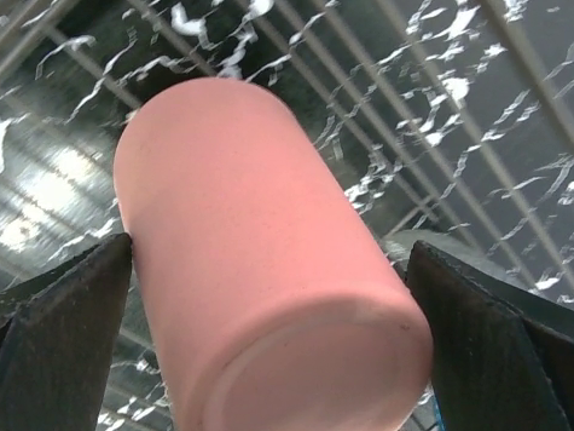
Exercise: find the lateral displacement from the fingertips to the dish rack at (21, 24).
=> 10.0 centimetres left
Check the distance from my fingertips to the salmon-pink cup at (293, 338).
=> 5.3 centimetres
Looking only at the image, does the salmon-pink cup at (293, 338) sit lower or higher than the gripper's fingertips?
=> lower
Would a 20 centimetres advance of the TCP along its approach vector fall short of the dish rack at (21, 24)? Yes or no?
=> no
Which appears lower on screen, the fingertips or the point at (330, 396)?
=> the point at (330, 396)
